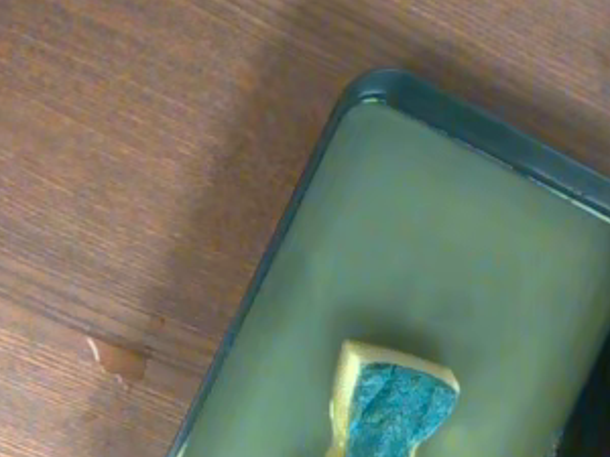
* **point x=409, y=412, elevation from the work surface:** 1.1 inches.
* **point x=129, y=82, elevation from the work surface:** 0.0 inches.
